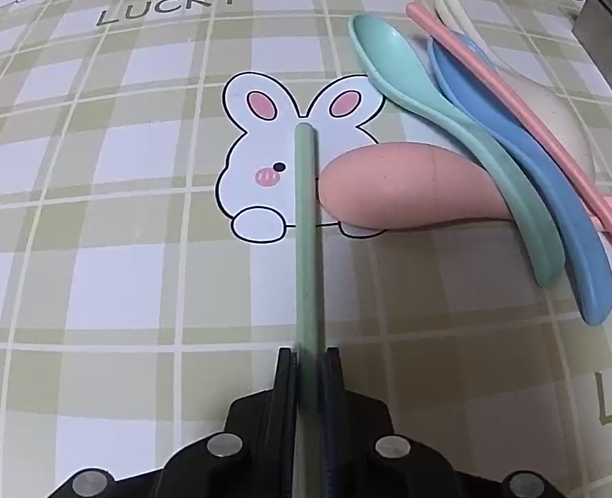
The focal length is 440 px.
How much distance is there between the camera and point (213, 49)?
8.11 inches

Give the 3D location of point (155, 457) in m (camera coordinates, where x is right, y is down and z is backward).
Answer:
(-0.045, 0.062, -0.114)

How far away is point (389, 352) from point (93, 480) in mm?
95

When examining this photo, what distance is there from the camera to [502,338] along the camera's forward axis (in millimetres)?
136

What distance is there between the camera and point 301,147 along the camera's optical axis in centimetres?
17.0

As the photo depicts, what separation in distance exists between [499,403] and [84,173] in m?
0.179

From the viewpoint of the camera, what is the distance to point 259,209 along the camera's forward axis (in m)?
0.158

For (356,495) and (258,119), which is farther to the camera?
(258,119)

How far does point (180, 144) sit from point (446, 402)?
0.140 m

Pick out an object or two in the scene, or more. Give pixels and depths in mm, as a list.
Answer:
- teal spoon (423, 96): 177 mm
- pale green chopstick (307, 218): 153 mm
- cream spoon (451, 2): 221 mm
- pink spoon (394, 193): 147 mm
- pink chopstick (544, 130): 156 mm
- blue spoon (568, 208): 141 mm

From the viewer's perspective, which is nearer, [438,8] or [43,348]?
[43,348]

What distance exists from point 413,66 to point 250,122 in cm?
7.8

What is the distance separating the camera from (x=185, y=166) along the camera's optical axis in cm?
16.7

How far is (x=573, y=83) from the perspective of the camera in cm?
21.2

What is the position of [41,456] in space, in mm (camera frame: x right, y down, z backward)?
(-85, 66, -111)

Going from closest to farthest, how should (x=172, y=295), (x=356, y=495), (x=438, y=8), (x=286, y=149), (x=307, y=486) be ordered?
(x=356, y=495), (x=307, y=486), (x=172, y=295), (x=286, y=149), (x=438, y=8)

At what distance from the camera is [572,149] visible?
167mm

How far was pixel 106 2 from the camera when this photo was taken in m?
0.237
